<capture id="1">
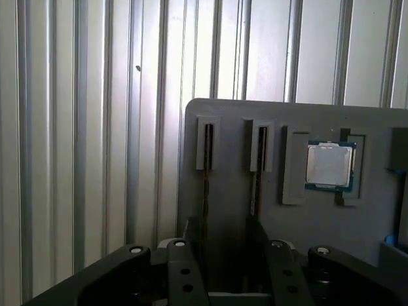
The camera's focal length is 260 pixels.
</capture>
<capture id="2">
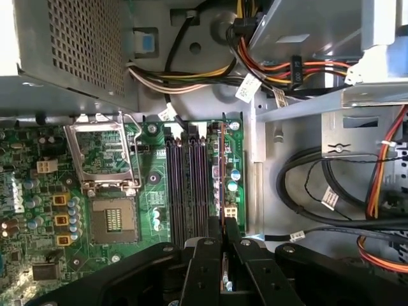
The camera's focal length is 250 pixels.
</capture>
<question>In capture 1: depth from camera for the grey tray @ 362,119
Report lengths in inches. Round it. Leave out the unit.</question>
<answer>8</answer>
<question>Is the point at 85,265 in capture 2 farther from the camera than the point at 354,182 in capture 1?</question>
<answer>yes</answer>
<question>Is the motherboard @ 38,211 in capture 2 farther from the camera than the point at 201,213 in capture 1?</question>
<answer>yes</answer>
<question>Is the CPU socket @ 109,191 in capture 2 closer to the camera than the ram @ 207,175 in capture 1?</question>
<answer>no</answer>
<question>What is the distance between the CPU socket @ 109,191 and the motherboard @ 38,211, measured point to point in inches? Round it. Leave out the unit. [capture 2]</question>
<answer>3</answer>
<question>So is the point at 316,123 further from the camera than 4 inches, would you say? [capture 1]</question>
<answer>yes</answer>
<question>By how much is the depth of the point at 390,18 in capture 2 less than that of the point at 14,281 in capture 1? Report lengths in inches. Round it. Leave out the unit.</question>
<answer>5</answer>
